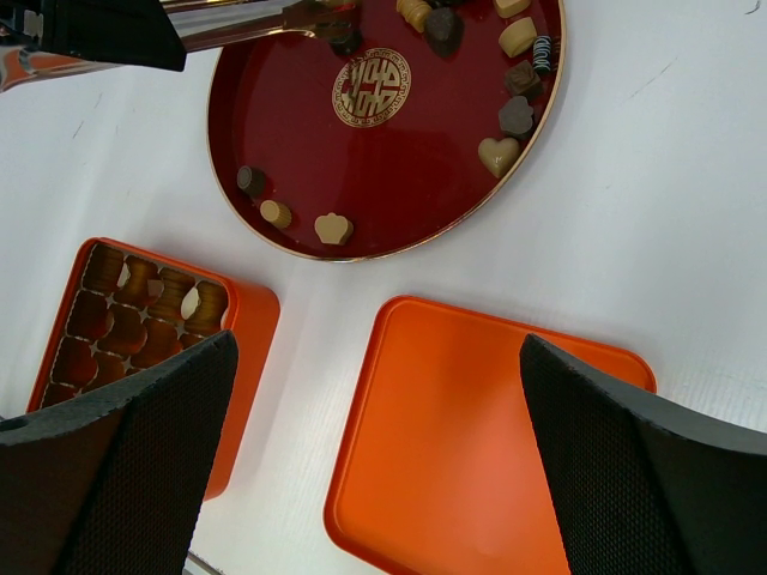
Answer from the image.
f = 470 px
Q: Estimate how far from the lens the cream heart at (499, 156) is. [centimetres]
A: 32.3
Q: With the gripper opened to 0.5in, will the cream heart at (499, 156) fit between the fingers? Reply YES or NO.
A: NO
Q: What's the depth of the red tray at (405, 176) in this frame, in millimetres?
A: 359
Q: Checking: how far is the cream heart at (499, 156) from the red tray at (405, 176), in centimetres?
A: 7.3
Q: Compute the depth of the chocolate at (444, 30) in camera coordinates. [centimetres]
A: 35.0
